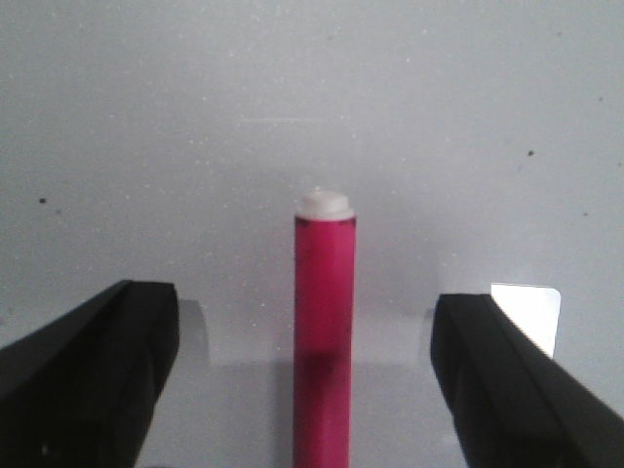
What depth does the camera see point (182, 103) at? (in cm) 13.3
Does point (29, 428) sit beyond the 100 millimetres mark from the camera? No
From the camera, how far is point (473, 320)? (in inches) 3.9
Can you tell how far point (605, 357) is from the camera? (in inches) 5.6
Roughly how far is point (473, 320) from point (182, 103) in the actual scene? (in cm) 9.3
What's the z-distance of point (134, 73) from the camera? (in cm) 13.2
